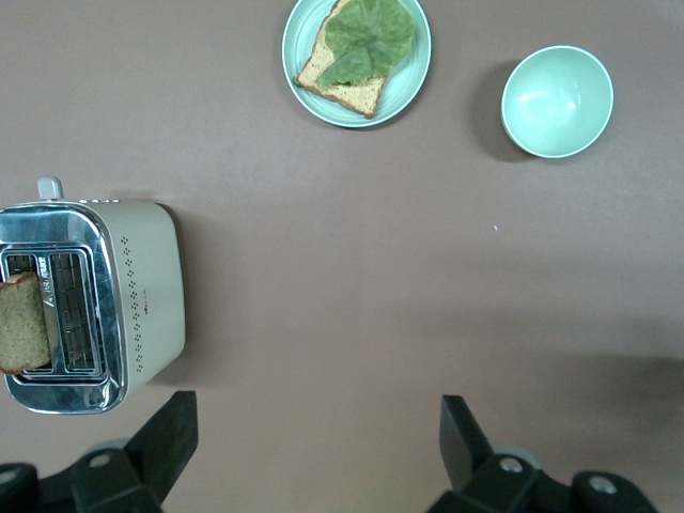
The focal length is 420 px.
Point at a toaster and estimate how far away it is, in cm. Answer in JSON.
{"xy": [103, 255], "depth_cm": 46.0}
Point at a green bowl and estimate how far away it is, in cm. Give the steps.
Pixel: (557, 102)
Opposite edges: (501, 102), (612, 102)
Size in pixels = 612 − 501 = 111 px
Physical size ≈ 13.3 cm
Distance = focal length × physical size ÷ size in pixels = 420 × 13.3 ÷ 111 = 50.3 cm
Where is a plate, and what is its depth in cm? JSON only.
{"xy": [305, 20], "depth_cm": 56.1}
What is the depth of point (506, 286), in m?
0.603
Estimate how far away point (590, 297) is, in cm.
59.5
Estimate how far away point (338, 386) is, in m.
0.645
